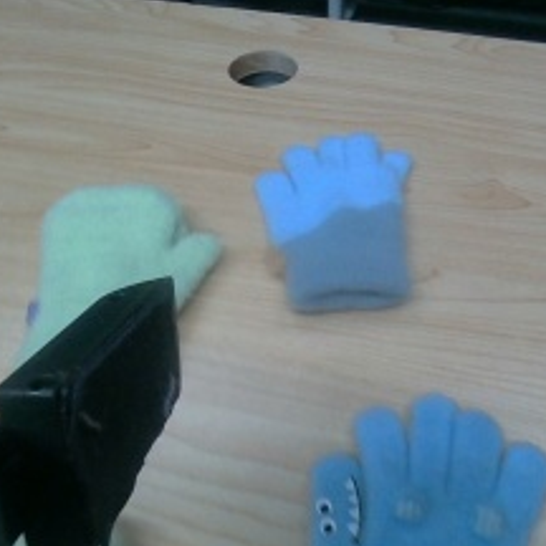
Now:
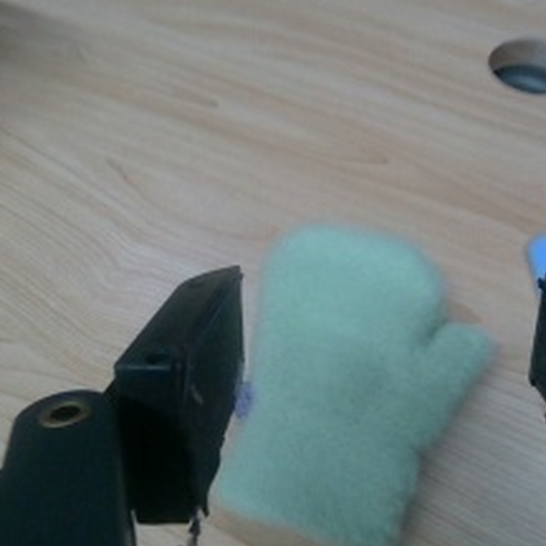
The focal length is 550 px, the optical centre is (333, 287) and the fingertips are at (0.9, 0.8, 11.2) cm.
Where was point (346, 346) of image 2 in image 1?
[107, 258]
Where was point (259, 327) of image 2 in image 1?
[41, 262]
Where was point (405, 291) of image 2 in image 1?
[150, 215]
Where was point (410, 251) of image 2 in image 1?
[154, 190]
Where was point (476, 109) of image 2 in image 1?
[218, 103]
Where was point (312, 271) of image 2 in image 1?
[79, 216]
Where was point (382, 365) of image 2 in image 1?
[135, 264]
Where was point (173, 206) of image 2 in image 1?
out of view
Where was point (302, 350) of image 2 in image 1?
[74, 268]
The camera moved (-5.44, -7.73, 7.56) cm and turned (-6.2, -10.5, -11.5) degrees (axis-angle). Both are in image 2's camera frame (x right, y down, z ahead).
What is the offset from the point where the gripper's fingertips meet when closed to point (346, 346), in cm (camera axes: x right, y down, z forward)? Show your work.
In image 1: (107, 258)
Lens distortion: small
With the camera's turn undone = (107, 258) rotated by (6.2, 10.5, 11.5) degrees = (230, 168)
Shift in y = 168 - 346 = -178 px
Pixels from centre = 168 - 287 = -119 px
Depth = (focal length · move down - pixels from centre · move ahead) / shift = (550 · (-7.73) - (-119) · 7.56) / (-178) = (-4251.5 - (-899.64)) / (-178) = -3351.86 / (-178) = 18.8 cm
Right of the camera = (x - centre x) · depth / focal length = (346 - 333) · 18.8 / 550 = 0.4 cm
Down from the camera = (y - centre y) · depth / focal length = (346 - 287) · 18.8 / 550 = 2.0 cm
From the fingertips = (right, down, depth) - fingertips = (0.4, 2.0, 18.8) - (0.9, 0.8, 11.2) = (-0.5, 1.2, 7.6) cm
Between the fingers? no
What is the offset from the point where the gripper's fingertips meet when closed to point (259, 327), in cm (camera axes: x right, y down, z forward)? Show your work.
In image 1: (41, 262)
Lens distortion: small
With the camera's turn undone = (41, 262) rotated by (6.2, 10.5, 11.5) degrees = (172, 161)
Shift in y = 161 - 327 = -166 px
Pixels from centre = 161 - 287 = -126 px
Depth = (focal length · move down - pixels from centre · move ahead) / shift = (550 · (-7.73) - (-126) · 7.56) / (-166) = (-4251.5 - (-952.56)) / (-166) = -3298.94 / (-166) = 19.9 cm
Right of the camera = (x - centre x) · depth / focal length = (259 - 333) · 19.9 / 550 = -2.7 cm
Down from the camera = (y - centre y) · depth / focal length = (327 - 287) · 19.9 / 550 = 1.4 cm
From the fingertips = (right, down, depth) - fingertips = (-2.7, 1.4, 19.9) - (0.9, 0.8, 11.2) = (-3.6, 0.6, 8.7) cm
Between the fingers? no
